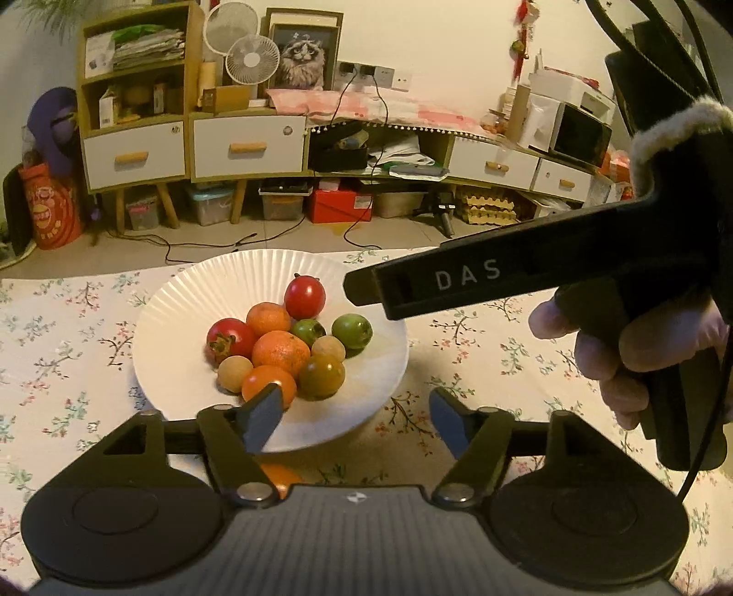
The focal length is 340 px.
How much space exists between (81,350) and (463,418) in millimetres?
322

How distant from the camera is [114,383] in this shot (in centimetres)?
22.5

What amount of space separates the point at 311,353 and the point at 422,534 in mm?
207

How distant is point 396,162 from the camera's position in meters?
1.129

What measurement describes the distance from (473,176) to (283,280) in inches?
46.69

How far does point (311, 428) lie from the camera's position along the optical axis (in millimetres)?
196

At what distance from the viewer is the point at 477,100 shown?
128.2 cm

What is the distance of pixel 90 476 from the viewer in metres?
0.050

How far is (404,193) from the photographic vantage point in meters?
1.261

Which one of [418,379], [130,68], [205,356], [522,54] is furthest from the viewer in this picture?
[522,54]

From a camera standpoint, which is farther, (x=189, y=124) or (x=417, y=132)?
(x=417, y=132)

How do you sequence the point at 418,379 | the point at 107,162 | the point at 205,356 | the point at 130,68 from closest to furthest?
the point at 205,356
the point at 418,379
the point at 130,68
the point at 107,162

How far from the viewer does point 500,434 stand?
84mm

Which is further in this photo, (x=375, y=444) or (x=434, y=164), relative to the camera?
(x=434, y=164)

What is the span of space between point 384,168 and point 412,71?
20.22 inches

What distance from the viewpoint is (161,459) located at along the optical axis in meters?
0.065

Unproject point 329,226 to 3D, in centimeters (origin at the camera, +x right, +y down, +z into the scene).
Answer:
(-9.8, -31.4, 120.4)

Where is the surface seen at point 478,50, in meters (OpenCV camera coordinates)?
(0.551, -1.182, 1.121)

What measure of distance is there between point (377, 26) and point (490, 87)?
610 millimetres

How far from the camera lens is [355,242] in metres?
1.135

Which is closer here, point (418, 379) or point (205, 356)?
point (205, 356)

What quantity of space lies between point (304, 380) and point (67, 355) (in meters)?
0.236

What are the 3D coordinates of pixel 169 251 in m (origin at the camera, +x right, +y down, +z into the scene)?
(-0.604, -0.201, 0.972)
